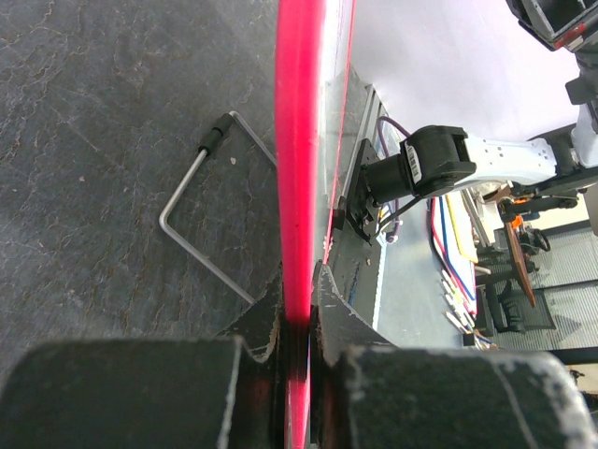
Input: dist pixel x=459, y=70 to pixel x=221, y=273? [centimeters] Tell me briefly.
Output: The real-world distance between pixel x=459, y=70 and pixel x=221, y=273 is approximately 66.0 centimeters.
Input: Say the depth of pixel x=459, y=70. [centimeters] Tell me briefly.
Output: The camera is separated from pixel x=459, y=70 by 71.0 centimeters.
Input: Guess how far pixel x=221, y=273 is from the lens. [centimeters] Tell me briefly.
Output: The distance between the lens and pixel x=221, y=273 is 27.6 centimeters.
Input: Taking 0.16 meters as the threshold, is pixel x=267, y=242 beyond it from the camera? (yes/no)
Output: yes
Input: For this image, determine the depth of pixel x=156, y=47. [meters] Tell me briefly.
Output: In this image, the depth of pixel x=156, y=47 is roughly 0.283 meters.
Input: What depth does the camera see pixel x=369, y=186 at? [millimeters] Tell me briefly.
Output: The camera sees pixel x=369, y=186 at a depth of 534 millimeters.
